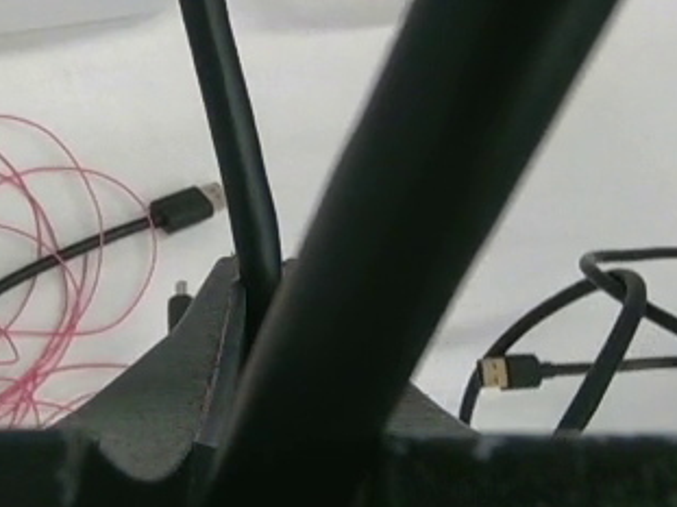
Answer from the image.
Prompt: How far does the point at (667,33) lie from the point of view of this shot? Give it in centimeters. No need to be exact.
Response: It's about 66 cm away.

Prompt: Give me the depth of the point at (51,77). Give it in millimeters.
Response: It's roughly 436 mm from the lens.

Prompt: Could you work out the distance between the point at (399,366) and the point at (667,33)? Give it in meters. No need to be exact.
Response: It comes to 0.67 m.

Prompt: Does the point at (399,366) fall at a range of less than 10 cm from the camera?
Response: yes

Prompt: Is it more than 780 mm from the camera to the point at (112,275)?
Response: no

